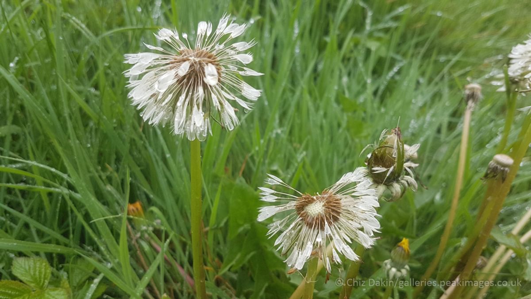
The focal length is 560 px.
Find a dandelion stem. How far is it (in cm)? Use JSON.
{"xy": [454, 200], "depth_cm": 25.0}
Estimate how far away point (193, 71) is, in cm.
19.2
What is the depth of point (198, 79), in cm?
19.2
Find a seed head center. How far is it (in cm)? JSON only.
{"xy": [196, 66], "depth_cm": 19.2}
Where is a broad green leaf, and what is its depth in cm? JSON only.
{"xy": [32, 271], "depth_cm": 23.2}
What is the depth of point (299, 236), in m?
0.194
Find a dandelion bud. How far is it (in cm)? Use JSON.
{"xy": [392, 165], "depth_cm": 19.6}
